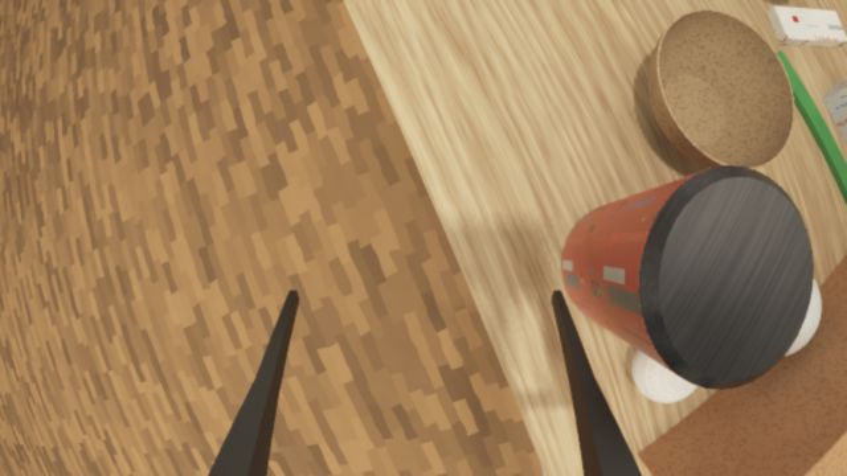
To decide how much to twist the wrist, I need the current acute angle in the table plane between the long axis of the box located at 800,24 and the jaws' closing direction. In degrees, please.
10°
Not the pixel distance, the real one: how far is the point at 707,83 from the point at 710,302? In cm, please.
18.1 centimetres
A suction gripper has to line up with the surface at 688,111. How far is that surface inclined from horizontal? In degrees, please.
0°
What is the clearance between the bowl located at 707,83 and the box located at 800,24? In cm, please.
6.3 centimetres
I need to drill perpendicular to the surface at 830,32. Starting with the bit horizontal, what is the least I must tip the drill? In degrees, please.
89°
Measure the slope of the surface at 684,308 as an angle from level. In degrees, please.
0°
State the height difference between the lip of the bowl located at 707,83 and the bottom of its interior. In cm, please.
4.4 centimetres
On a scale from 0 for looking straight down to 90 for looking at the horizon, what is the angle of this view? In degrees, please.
7°
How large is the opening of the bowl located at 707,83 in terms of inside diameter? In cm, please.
8.4 centimetres
